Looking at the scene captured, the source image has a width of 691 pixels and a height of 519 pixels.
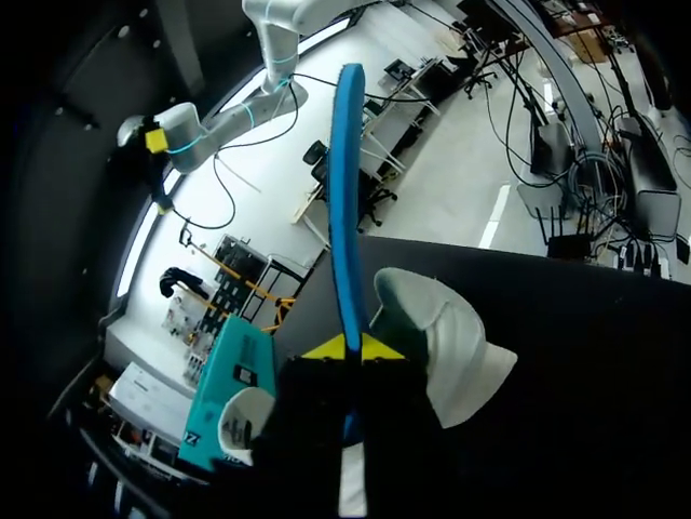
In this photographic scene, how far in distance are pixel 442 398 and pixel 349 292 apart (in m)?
0.095

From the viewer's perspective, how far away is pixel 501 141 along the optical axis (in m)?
1.469

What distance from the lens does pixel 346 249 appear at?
0.089 meters

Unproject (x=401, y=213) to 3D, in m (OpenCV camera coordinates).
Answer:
(0.524, -0.424, 2.287)

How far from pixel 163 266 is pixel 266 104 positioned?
11.101 feet

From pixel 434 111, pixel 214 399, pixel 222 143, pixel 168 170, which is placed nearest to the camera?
pixel 214 399

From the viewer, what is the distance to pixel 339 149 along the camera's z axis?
0.081 metres

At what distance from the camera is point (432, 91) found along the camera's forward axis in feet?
11.406

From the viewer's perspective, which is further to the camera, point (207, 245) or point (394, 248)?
point (207, 245)

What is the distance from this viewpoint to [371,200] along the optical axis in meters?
2.842

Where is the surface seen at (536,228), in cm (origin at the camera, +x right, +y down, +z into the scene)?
(83.9, -11.7, 77.1)

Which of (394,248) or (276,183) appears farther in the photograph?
(276,183)

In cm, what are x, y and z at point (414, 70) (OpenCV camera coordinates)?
(124.5, -359.2, 324.2)

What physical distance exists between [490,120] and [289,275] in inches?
124.44

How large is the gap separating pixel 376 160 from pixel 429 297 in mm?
3634

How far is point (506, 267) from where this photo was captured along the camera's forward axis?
0.182 metres

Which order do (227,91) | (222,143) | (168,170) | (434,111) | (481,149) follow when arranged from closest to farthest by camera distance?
(222,143)
(481,149)
(168,170)
(227,91)
(434,111)

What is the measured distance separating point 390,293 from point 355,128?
0.095 metres

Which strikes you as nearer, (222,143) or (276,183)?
(222,143)

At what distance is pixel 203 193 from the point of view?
104.90 inches

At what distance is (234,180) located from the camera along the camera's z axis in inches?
109.82

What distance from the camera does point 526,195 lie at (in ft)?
2.259

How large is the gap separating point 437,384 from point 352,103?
0.485ft
